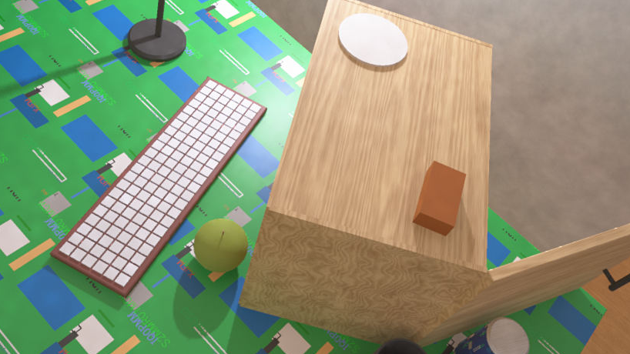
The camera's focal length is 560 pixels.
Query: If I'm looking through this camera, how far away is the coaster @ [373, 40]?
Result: approx. 31.0 in
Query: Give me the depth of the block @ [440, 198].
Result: approx. 25.1 in
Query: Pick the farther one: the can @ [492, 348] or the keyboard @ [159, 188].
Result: the keyboard
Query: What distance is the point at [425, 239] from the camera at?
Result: approx. 24.9 in
